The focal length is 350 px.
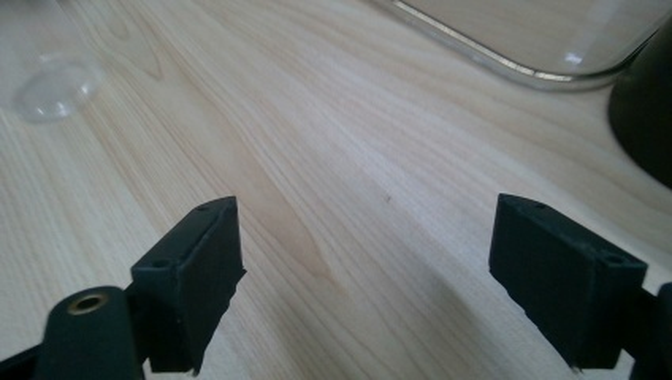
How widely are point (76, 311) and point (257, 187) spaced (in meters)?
0.09

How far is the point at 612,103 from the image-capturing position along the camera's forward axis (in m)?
0.15

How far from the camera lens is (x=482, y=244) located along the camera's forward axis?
0.406 feet

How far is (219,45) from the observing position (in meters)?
0.19

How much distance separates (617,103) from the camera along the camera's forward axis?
0.14 meters

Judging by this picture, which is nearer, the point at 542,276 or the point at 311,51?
the point at 542,276

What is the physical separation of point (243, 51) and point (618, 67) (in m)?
0.18

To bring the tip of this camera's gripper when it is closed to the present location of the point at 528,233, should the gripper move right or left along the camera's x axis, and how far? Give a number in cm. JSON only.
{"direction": "right", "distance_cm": 3.5}

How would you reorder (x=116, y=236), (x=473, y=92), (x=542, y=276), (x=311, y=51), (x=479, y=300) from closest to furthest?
(x=542, y=276)
(x=479, y=300)
(x=116, y=236)
(x=473, y=92)
(x=311, y=51)

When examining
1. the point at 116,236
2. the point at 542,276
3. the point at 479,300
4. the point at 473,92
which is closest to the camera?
the point at 542,276

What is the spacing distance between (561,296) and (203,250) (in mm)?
73

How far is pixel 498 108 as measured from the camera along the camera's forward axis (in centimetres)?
15.6

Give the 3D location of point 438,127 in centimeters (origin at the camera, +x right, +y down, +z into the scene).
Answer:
(4.5, -2.8, 15.2)

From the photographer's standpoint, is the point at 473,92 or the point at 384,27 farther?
the point at 384,27

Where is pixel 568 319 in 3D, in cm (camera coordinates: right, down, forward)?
(4.6, 2.6, 6.8)

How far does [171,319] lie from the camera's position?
0.06m

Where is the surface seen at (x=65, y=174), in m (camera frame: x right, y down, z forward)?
(-0.121, -0.007, 0.154)

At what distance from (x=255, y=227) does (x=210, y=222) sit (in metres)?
0.06

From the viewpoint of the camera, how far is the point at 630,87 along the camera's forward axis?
0.14 metres

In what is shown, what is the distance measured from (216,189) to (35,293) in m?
0.07

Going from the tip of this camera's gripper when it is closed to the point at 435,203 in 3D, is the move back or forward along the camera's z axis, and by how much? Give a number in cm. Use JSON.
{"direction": "forward", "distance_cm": 2.1}

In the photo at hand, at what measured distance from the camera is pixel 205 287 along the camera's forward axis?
7.0cm

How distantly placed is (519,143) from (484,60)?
5.1 cm

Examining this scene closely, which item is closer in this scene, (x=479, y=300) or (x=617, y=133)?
(x=479, y=300)

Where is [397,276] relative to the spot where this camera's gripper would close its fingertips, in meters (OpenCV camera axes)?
(0.013, 0.024, 0.008)

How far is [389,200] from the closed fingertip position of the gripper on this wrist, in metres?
0.03

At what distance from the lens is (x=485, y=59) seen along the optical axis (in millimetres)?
169
